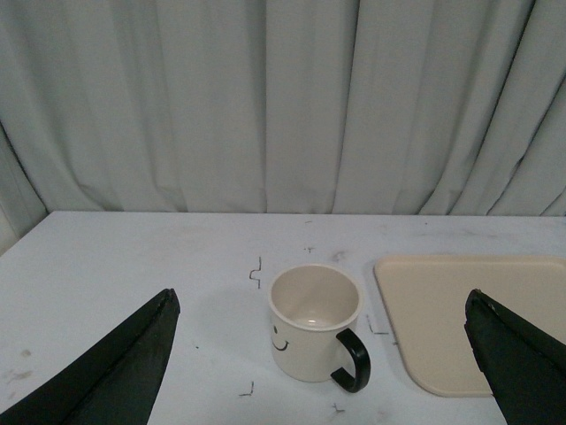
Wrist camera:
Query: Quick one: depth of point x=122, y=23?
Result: 449 millimetres.
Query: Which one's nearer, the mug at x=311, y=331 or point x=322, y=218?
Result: The mug at x=311, y=331.
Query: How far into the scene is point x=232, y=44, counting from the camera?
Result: 466 millimetres.
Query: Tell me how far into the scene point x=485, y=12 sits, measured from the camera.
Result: 448 millimetres.
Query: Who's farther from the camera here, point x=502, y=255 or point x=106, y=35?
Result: Point x=502, y=255.
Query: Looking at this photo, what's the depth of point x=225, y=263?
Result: 522 millimetres.
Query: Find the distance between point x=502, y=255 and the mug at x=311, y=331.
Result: 378 millimetres.
